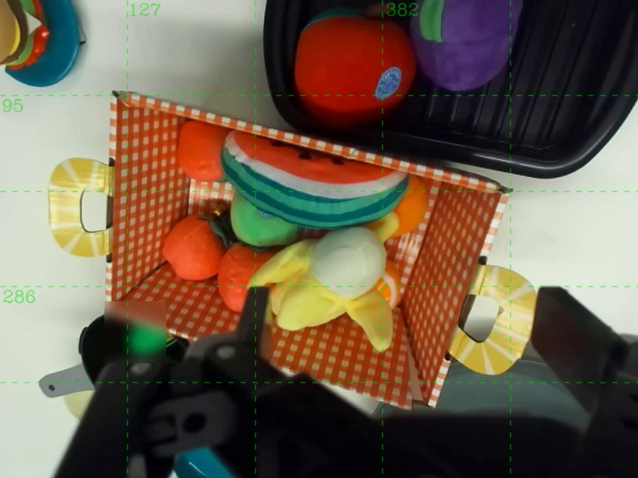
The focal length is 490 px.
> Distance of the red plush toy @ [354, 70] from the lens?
about 31.5 cm
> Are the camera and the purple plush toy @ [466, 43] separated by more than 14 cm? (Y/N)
Y
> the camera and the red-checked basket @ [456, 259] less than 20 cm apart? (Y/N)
N
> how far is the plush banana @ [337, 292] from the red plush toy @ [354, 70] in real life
about 15.4 cm
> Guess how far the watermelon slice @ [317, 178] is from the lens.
about 32.0 cm
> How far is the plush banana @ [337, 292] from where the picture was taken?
about 35.6 cm
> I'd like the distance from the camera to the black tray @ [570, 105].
about 35.8 cm
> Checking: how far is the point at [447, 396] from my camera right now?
about 48.3 cm
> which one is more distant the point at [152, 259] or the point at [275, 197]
the point at [152, 259]
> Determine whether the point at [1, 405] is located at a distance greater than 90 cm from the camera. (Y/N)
N
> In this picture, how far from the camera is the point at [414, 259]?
about 43.0 cm
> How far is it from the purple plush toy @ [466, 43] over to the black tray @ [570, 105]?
about 10.6 cm
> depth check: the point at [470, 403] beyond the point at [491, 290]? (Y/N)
Y
